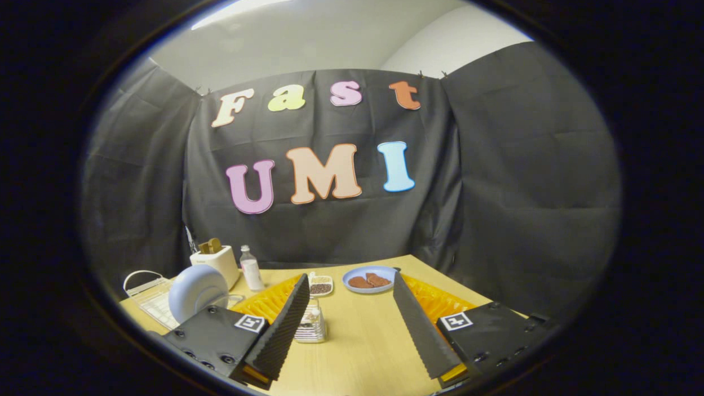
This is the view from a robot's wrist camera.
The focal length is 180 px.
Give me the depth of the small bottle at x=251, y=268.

0.501 m

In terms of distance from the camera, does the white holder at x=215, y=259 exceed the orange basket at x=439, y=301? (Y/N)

Y

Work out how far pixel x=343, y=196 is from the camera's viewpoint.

0.903 m

